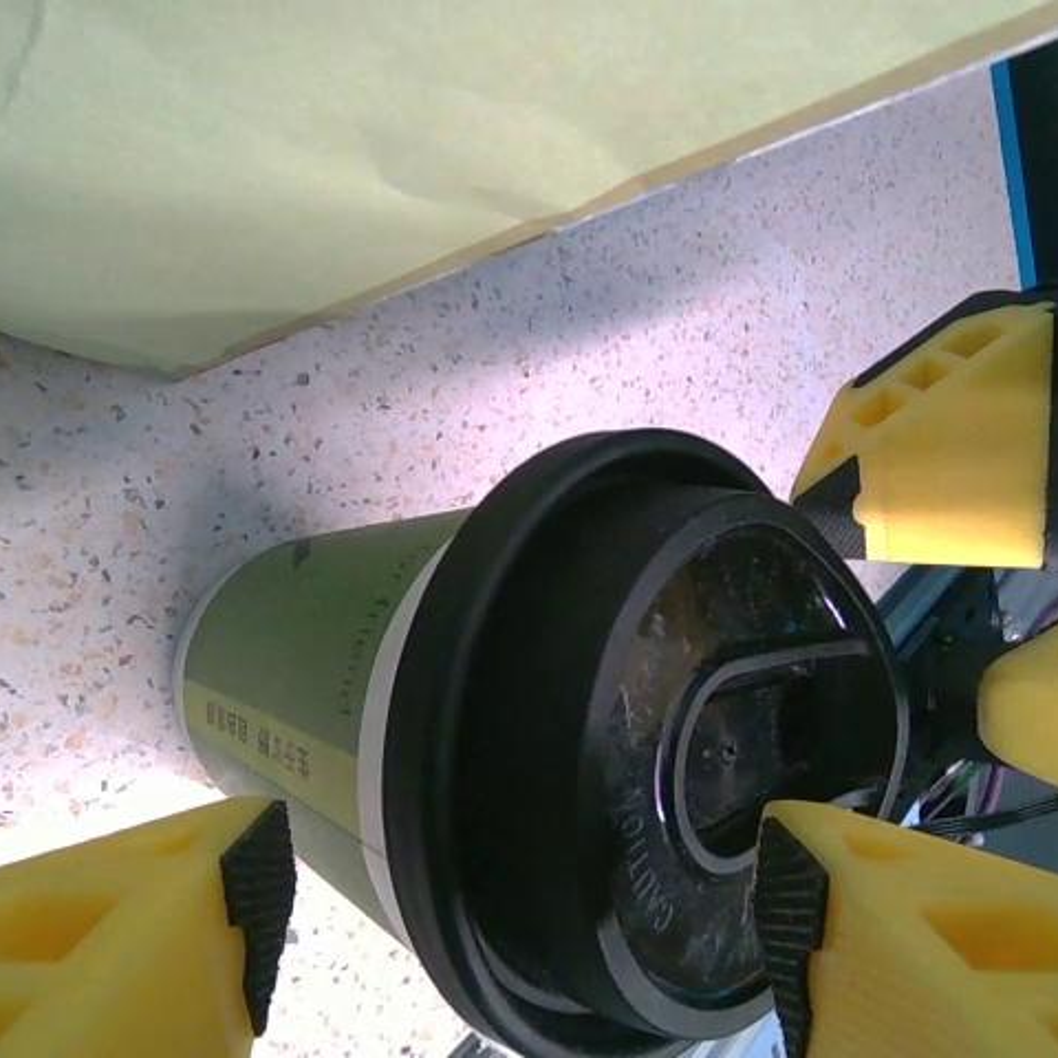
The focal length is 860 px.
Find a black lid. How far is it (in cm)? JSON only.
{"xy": [671, 662], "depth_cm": 10.4}
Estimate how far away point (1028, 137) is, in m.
0.597
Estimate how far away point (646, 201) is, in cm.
30.6
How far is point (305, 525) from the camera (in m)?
0.214
